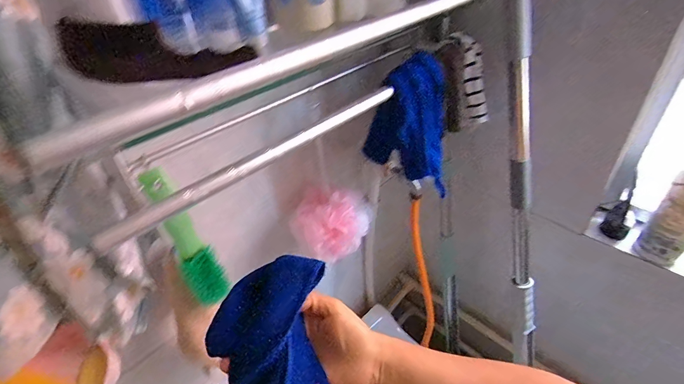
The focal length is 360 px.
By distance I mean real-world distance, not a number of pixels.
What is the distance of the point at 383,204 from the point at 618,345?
22.38 inches

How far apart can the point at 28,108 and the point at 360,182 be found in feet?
1.798

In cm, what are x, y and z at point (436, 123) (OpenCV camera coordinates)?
(14.3, -10.4, 55.0)

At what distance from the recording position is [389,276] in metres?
1.003

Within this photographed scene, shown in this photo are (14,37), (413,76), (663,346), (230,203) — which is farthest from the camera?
(663,346)

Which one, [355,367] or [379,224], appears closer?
[355,367]

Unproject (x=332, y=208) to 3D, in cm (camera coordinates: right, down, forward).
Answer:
(-1.5, 2.7, 57.2)

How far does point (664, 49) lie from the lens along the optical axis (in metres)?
0.436

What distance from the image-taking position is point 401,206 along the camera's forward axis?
37.38 inches

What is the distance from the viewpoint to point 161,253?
0.437 metres

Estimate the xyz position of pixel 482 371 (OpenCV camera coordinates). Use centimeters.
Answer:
(13.3, 17.0, 34.2)

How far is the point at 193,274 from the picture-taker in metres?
0.436

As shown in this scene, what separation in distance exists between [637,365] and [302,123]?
2.545ft

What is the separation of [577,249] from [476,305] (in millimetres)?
308

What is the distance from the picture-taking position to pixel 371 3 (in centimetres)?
44.9

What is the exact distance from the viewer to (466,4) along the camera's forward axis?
0.508 metres

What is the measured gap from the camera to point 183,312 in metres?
0.477

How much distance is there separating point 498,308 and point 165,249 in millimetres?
805

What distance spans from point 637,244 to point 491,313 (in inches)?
15.59

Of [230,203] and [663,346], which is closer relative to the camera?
[230,203]

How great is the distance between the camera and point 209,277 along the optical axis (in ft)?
1.461

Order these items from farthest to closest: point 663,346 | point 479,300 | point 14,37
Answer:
1. point 479,300
2. point 663,346
3. point 14,37

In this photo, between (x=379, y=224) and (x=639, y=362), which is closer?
(x=639, y=362)
